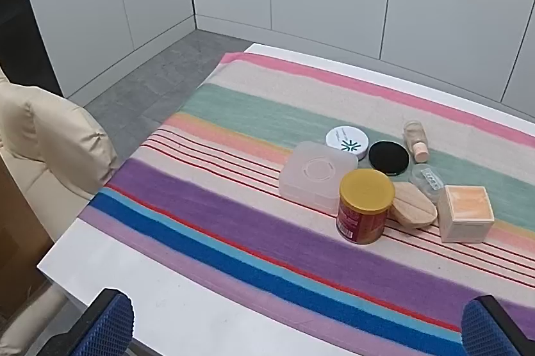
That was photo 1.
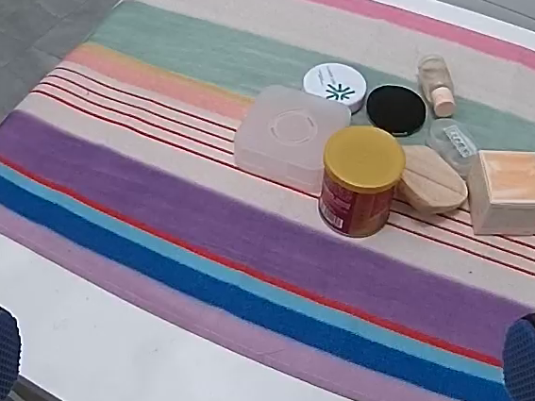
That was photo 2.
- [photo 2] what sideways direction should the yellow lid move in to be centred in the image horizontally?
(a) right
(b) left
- (b) left
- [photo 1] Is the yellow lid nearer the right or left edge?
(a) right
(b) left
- (a) right
